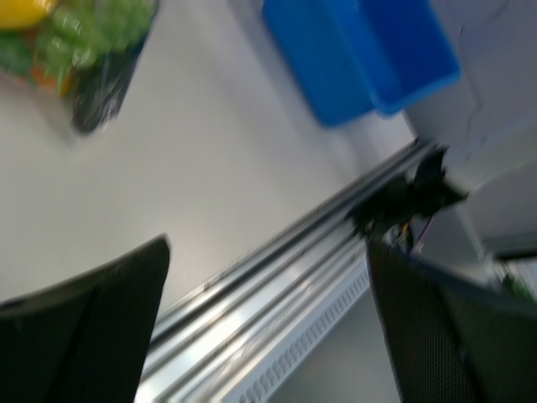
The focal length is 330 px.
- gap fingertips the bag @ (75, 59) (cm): 24.9
